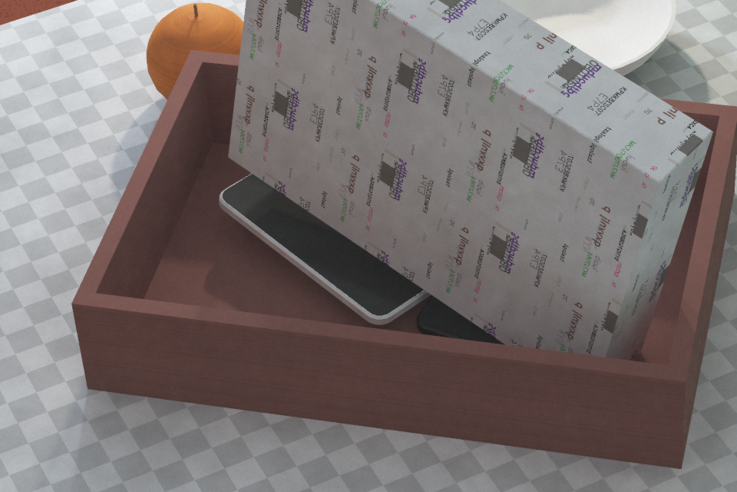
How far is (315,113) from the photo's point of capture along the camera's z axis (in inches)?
59.77

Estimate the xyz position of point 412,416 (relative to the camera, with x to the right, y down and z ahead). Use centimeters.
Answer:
(2.7, 10.5, 148.9)

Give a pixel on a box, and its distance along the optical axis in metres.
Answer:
[473,160], 1.446 metres

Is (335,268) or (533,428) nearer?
(533,428)

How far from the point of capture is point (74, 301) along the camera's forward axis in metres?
1.495

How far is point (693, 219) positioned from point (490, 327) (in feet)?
0.616

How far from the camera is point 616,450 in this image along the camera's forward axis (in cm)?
146.7

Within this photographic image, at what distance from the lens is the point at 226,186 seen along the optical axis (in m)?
1.680

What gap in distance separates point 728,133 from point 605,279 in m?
0.202

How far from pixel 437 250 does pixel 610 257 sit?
0.464ft

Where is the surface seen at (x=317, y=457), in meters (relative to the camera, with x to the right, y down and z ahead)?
(-0.031, 0.130, 1.489)

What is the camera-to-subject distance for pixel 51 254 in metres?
1.642

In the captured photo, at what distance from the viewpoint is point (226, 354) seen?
149.2 cm

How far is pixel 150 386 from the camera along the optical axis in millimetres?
1528

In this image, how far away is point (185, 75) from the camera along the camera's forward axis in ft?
5.441

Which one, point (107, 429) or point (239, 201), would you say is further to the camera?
point (239, 201)

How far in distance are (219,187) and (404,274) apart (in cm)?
19.0

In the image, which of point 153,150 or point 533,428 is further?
point 153,150
